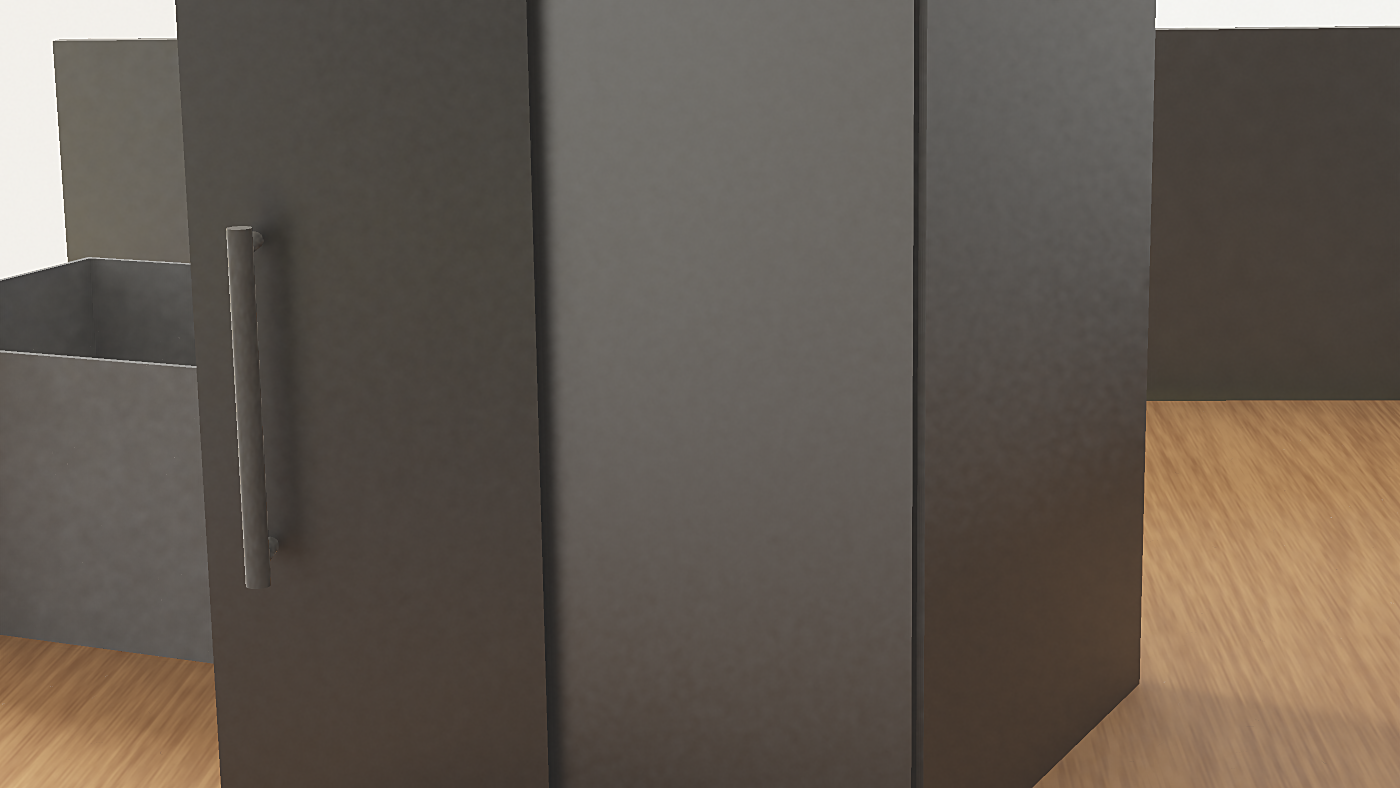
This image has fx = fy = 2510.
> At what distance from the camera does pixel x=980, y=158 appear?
42.5 in
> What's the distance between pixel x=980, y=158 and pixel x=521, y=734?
13.2 in
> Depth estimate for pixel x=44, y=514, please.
56.8 in
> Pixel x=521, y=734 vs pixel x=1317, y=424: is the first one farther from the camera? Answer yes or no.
no
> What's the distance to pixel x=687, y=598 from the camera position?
43.8 in
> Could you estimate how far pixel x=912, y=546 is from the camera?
41.6 in
